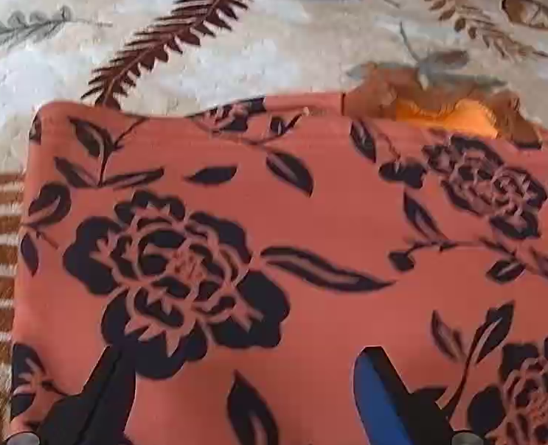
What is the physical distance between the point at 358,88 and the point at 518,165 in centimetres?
11.0

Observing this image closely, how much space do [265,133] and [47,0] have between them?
10.07 inches

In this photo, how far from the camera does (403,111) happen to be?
0.917 feet

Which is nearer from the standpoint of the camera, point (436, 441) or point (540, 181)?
point (436, 441)

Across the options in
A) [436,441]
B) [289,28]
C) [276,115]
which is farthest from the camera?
[289,28]

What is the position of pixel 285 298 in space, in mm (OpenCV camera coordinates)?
(4, 28, 164)

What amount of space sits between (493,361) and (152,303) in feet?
0.431

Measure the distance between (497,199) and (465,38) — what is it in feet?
0.835

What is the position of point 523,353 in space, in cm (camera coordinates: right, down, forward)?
(10.3, 5.2, 16.1)

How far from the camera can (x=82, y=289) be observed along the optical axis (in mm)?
145

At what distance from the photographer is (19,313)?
0.133m

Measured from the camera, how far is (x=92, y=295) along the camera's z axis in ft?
0.475

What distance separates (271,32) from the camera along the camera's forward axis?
1.097 feet

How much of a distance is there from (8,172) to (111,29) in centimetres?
15.8

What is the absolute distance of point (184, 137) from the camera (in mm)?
207

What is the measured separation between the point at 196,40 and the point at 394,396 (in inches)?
11.45

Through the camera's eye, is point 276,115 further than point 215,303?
Yes

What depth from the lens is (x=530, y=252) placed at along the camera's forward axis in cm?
20.2

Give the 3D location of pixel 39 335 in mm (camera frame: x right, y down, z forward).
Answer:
(-76, 37, 130)

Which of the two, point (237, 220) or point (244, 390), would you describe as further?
point (237, 220)

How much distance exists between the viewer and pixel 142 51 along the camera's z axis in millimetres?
292

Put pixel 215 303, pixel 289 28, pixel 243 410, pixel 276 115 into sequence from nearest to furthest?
pixel 243 410 → pixel 215 303 → pixel 276 115 → pixel 289 28

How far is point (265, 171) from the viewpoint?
20.4 centimetres
